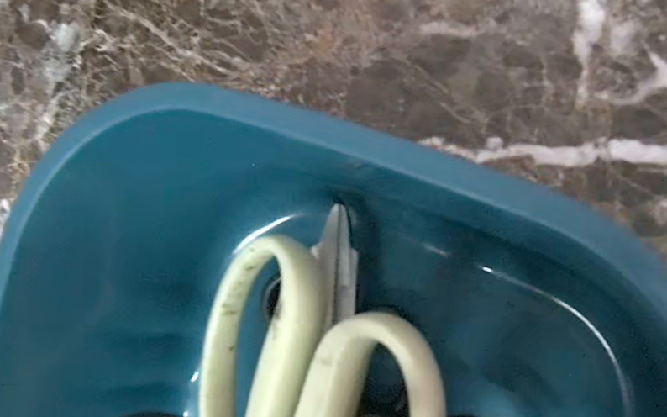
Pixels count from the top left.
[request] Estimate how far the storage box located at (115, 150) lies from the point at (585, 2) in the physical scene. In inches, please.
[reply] Close to 4.9 inches.
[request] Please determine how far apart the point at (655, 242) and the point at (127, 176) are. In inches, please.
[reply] My estimate is 5.2 inches.
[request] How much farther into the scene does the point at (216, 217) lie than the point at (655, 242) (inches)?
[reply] Close to 1.6 inches.
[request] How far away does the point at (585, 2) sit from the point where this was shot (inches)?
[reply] The point at (585, 2) sits about 6.0 inches away.
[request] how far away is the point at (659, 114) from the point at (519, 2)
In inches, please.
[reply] 2.0 inches or so.
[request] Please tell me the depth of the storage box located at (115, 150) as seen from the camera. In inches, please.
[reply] 5.5 inches, roughly.
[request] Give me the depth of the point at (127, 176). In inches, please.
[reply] The camera is 5.8 inches from the point at (127, 176).
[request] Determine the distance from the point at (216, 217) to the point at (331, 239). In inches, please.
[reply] Straight line: 1.6 inches.
